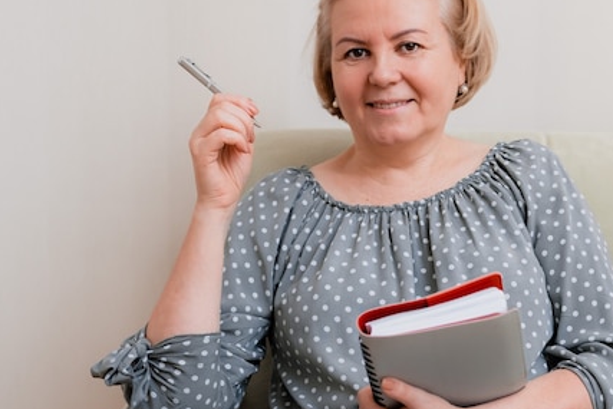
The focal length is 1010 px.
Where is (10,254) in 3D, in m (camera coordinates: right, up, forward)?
(-0.56, -0.10, 1.94)

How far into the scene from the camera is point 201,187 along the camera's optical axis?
1403mm

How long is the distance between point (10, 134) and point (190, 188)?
35cm

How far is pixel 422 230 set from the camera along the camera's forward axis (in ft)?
4.71

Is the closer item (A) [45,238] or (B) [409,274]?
(B) [409,274]

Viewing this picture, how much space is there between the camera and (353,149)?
1584 millimetres

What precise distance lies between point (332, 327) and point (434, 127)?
13.1 inches

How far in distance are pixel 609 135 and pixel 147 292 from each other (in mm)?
917

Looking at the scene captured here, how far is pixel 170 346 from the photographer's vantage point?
136 cm

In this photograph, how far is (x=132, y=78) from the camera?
1.88m

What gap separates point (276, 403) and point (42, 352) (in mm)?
685

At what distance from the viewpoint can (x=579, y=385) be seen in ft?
4.28

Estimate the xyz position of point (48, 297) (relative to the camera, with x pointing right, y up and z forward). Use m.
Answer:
(-0.50, -0.18, 1.96)

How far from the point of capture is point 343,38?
4.81ft

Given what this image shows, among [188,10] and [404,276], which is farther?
[188,10]

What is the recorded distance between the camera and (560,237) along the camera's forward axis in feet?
4.61

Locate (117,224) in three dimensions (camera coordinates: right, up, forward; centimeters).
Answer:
(-36, -4, 193)

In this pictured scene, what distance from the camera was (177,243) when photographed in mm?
1937

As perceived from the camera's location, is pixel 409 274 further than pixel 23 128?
No

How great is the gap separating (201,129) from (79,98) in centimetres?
57

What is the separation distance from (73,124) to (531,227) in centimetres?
91
